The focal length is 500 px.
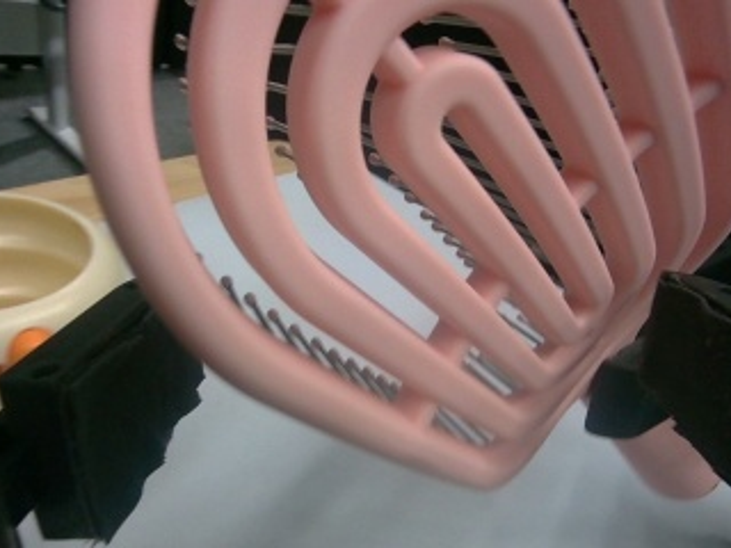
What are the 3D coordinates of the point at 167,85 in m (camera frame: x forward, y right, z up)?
(2.158, -0.860, 0.822)

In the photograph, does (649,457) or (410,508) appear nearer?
(649,457)

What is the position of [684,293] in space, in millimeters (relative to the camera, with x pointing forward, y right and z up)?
(94, 61, -4)

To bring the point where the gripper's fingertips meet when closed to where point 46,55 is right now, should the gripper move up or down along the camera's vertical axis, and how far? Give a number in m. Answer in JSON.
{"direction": "up", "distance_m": 0.633}

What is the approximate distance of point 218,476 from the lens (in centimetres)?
25.5

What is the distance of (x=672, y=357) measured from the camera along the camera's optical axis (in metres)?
0.097

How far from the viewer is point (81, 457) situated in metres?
0.072

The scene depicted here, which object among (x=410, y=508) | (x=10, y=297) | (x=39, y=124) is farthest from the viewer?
(x=39, y=124)

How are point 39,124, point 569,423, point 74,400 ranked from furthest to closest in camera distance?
point 39,124 → point 569,423 → point 74,400

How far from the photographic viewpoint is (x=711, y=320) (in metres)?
0.088

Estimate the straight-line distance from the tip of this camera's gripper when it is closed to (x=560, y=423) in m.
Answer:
0.302

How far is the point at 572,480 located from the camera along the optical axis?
1.066 feet

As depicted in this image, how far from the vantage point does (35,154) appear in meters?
1.497

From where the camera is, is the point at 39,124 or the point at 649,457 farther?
the point at 39,124

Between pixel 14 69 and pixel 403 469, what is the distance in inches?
87.12

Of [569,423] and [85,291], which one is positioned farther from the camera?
[569,423]

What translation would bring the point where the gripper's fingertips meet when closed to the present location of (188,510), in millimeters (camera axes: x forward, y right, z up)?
(125, -97, -107)

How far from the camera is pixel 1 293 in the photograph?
24.4 cm

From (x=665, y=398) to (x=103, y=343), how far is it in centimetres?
10.6

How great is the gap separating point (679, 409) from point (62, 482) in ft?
0.356

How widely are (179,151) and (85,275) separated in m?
1.686

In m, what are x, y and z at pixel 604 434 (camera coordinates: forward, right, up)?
(0.109, 0.053, -0.036)

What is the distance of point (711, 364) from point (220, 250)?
0.364 meters

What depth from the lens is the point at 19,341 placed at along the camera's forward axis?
0.576ft

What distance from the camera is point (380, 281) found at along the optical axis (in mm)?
436

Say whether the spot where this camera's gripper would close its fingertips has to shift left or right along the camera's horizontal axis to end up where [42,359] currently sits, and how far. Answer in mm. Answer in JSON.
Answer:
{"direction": "left", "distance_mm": 60}
